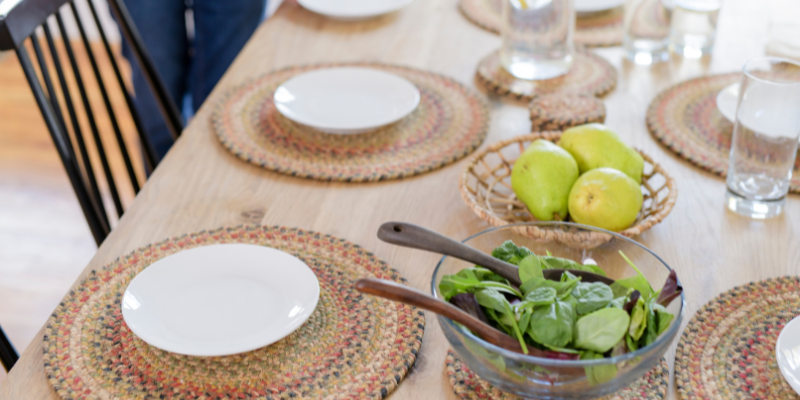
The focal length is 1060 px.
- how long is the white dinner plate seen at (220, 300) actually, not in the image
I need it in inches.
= 8.1
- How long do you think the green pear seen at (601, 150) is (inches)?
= 4.1
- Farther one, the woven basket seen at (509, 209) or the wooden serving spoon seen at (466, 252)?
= woven basket
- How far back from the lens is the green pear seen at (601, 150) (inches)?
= 49.8
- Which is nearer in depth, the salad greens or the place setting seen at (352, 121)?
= salad greens
